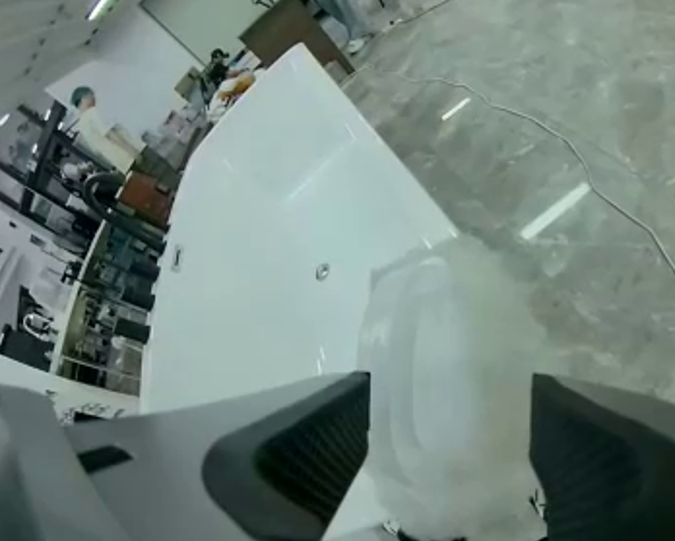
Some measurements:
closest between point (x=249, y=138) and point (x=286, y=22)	Point (x=249, y=138).
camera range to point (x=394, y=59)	168cm.
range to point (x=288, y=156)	134cm.
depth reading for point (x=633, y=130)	52cm.
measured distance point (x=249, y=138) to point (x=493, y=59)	121cm.
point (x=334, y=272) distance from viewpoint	104cm.
